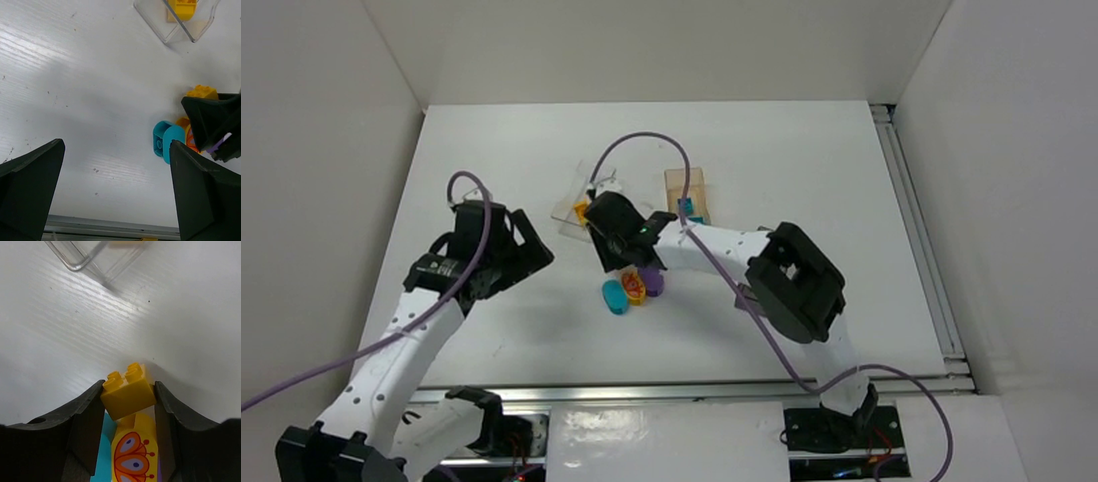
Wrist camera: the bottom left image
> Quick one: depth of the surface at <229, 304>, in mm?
152 millimetres
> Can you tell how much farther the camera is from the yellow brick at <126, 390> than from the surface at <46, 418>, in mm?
35 millimetres
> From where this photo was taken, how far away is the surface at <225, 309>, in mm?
153 millimetres
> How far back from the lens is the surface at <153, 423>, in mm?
171 millimetres
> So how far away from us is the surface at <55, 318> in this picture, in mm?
175 millimetres
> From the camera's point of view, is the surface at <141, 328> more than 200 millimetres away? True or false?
false
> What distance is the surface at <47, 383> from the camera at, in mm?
189 millimetres
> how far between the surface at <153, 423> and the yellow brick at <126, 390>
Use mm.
72 millimetres
